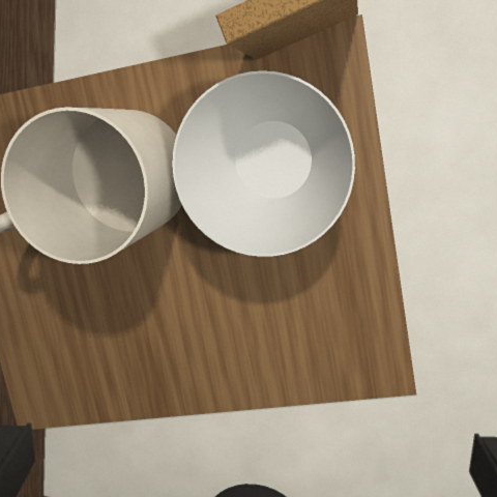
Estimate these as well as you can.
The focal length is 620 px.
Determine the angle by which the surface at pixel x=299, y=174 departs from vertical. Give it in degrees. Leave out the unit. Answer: 90
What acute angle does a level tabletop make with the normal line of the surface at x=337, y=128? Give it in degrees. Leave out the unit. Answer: 26
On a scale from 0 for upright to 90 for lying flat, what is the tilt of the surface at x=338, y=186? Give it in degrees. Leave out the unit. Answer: 27
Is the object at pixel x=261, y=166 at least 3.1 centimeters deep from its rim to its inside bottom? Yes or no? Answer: Yes.
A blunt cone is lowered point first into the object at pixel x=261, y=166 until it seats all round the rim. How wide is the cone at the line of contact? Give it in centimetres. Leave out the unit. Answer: 11.2
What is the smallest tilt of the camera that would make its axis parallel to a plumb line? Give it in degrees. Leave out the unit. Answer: 16
